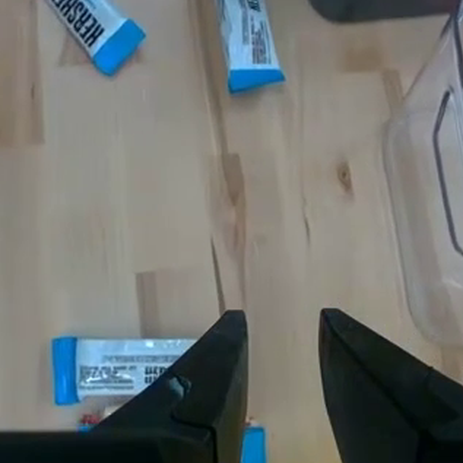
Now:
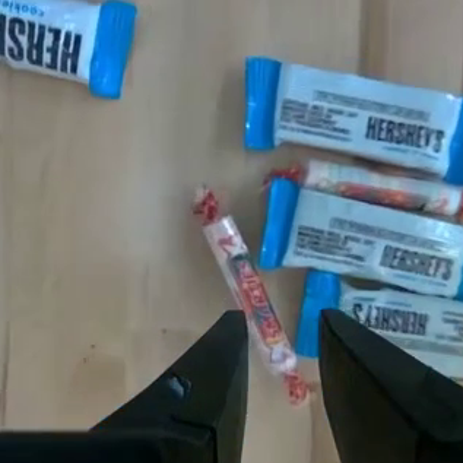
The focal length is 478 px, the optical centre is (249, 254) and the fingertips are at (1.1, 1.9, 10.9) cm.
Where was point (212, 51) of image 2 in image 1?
[29, 337]
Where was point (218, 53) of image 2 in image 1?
[34, 337]
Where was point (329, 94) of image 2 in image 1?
[113, 356]
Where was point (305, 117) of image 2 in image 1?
[98, 376]
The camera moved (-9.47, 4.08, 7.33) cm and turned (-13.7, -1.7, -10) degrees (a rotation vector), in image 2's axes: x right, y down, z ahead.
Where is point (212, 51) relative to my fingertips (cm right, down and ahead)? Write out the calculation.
Match in image 1: (29, 337)
Lens distortion: small
Without the rotation = (29, 337) rotated by (13.7, 1.7, 10) degrees = (46, 185)
Parallax in x = 46 − 212 = -166 px
Pixels from centre = 46 − 249 = -203 px
Depth = (focal length × move right − pixels from centre × move ahead) / parallax = (478 × (-9.47) − (-203) × 7.33) / (-166) = (-4526.66 − (-1487.99)) / (-166) = -3038.67 / (-166) = 18.3 cm
Right of the camera = (x − centre x) × depth / focal length = (212 − 249) × 18.3 / 478 = -1.4 cm
Down from the camera = (y − centre y) × depth / focal length = (51 − 254) × 18.3 / 478 = -7.8 cm
Offset = (right, down, depth) − fingertips = (-1.4, -7.8, 18.3) − (1.1, 1.9, 10.9) = (-2.5, -9.7, 7.4) cm
Between the fingers? no
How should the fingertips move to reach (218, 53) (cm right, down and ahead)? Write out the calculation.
Match in image 1: (34, 337)
Lens distortion: small
Without the rotation = (34, 337) rotated by (13.7, 1.7, 10) degrees = (50, 185)
Parallax in x = 50 − 218 = -168 px
Pixels from centre = 50 − 249 = -199 px
Depth = (focal length × move right − pixels from centre × move ahead) / parallax = (478 × (-9.47) − (-199) × 7.33) / (-168) = (-4526.66 − (-1458.67)) / (-168) = -3067.99 / (-168) = 18.3 cm
Right of the camera = (x − centre x) × depth / focal length = (218 − 249) × 18.3 / 478 = -1.2 cm
Down from the camera = (y − centre y) × depth / focal length = (53 − 254) × 18.3 / 478 = -7.7 cm
Offset = (right, down, depth) − fingertips = (-1.2, -7.7, 18.3) − (1.1, 1.9, 10.9) = (-2.3, -9.6, 7.4) cm
Between the fingers? no
